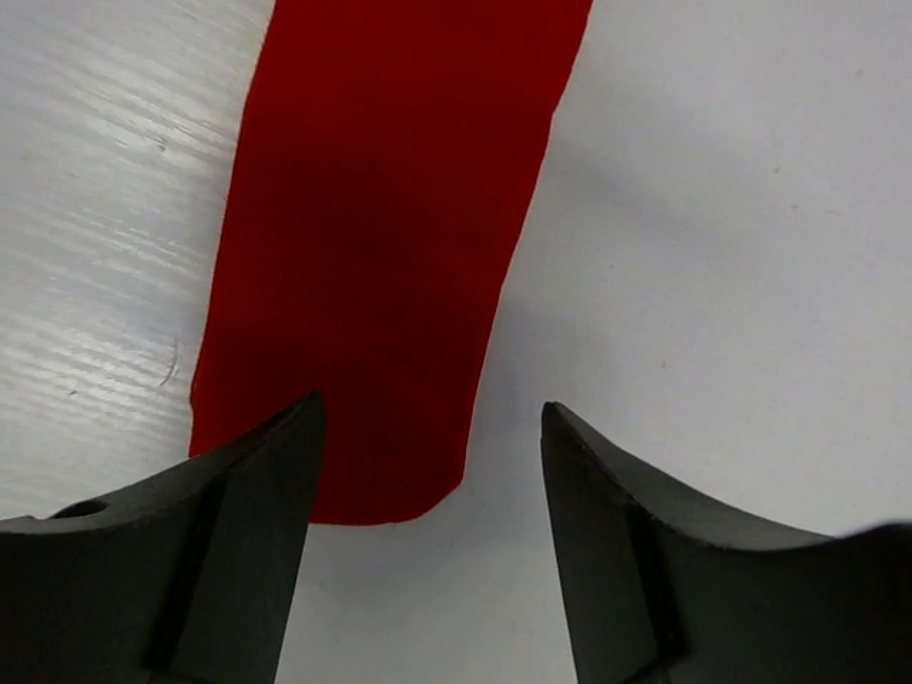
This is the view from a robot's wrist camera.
Looking down the gripper's axis, the fingertips are behind the red sock @ (396, 114) by 0.054 metres.
